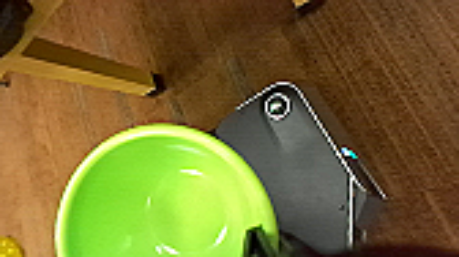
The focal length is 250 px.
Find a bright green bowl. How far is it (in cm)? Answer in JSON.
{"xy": [165, 198], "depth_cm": 16.7}
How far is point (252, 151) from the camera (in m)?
0.55
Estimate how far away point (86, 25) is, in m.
1.40
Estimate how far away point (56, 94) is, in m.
1.58
